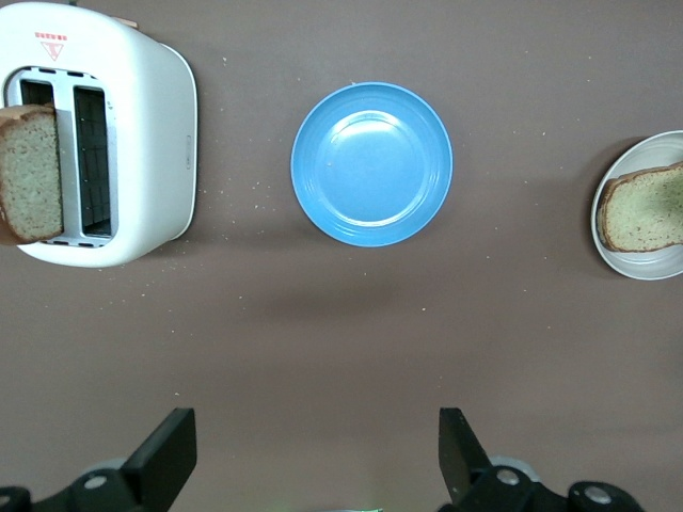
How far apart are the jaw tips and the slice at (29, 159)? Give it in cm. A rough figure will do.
~32cm
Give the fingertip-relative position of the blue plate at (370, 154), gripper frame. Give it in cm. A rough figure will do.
4cm to the right, then 16cm up, then 37cm forward
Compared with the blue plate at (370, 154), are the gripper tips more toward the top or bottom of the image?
bottom
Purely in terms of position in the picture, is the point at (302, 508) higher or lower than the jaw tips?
lower
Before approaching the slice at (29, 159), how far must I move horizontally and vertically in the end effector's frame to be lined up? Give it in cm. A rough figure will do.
24cm to the left, then 13cm up
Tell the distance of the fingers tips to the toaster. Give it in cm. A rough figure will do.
~33cm
